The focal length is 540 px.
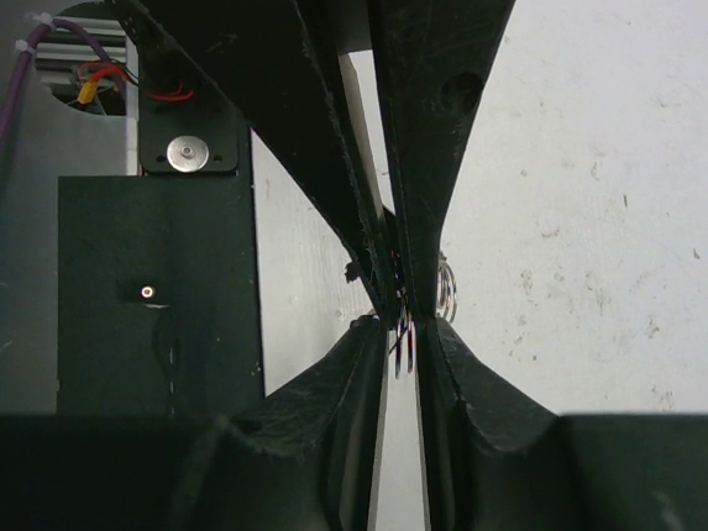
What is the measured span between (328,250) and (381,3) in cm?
35.8

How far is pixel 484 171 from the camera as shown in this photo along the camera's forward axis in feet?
1.55

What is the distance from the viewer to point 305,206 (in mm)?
435

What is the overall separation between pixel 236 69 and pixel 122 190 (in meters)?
0.36

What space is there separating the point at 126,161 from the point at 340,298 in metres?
0.19

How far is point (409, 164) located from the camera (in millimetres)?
105

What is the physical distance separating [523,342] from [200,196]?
286mm

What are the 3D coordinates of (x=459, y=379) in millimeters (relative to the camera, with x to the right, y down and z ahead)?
(18, 20, 92)

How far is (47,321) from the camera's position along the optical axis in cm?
38.5

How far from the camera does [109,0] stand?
34.2 centimetres

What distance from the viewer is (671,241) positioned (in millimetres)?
496

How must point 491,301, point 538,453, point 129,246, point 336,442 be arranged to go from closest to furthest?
point 538,453 < point 336,442 < point 129,246 < point 491,301

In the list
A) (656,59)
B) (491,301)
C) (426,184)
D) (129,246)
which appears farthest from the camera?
(656,59)

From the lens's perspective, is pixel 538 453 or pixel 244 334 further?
pixel 244 334

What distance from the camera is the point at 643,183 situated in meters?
0.50

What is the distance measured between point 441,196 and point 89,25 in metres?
0.42

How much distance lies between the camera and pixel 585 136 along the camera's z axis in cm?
50.0

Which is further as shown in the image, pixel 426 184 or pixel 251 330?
pixel 251 330

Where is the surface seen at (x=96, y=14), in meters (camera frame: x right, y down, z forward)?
(-0.198, -0.195, 0.432)

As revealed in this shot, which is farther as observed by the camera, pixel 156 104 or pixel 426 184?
pixel 156 104

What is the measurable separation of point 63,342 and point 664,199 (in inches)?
20.94

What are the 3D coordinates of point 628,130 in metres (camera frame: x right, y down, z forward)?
(0.277, -0.137, 0.511)

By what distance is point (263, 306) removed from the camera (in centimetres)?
41.3
